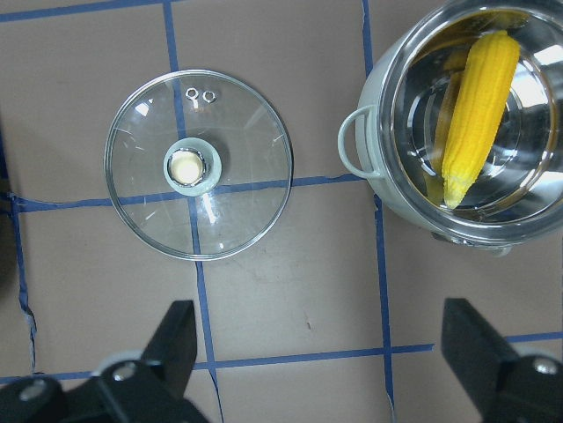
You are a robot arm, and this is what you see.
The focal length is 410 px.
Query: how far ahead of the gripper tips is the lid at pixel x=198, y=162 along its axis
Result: That'd be 30.8cm.
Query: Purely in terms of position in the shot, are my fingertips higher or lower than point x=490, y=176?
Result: In the shot, the fingertips appear lower than point x=490, y=176.
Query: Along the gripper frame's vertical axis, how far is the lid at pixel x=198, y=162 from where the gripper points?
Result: Move 2.8cm up.
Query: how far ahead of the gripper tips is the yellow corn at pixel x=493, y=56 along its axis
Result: That'd be 29.0cm.
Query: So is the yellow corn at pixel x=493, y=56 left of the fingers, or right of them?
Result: I'd say right.
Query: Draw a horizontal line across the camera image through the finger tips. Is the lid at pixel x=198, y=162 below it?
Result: Nope.
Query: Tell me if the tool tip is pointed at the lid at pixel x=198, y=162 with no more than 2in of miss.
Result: nope
